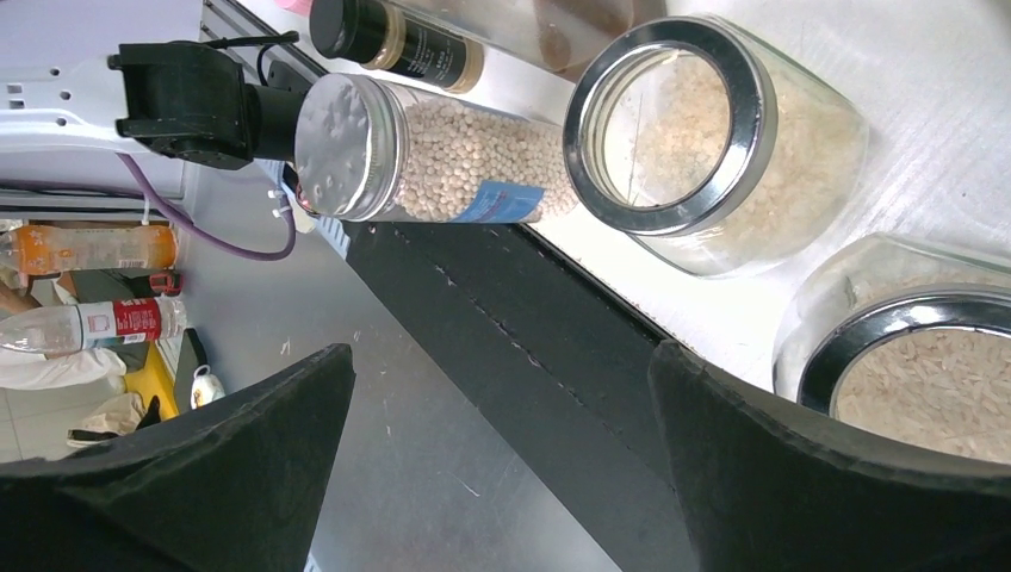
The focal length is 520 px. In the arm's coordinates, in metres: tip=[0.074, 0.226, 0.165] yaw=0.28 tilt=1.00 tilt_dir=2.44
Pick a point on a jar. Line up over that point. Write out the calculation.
Jar: at (738, 134)
Spot straight below the gripper: (699, 301)
Gap right in the picture ≈ 0.048 m
Gap up in the picture ≈ 0.063 m
Picture right, in the arm's axes = (cos(yaw), sin(yaw)) = (cos(0.28), sin(0.28)) = (0.961, 0.276)
Picture up, in the arm's axes = (-sin(yaw), cos(yaw)) = (-0.276, 0.961)
Move = gap right × picture right + gap up × picture up = 0.048 × (0.961, 0.276) + 0.063 × (-0.276, 0.961) = (0.029, 0.074) m
Goal = tip + move = (0.074, 0.226) + (0.029, 0.074) = (0.103, 0.300) m
Length of the move = √(0.029² + 0.074²) = 0.079 m
Lined up before moving (within 0.02 m)? 0.079 ≥ 0.02, so no
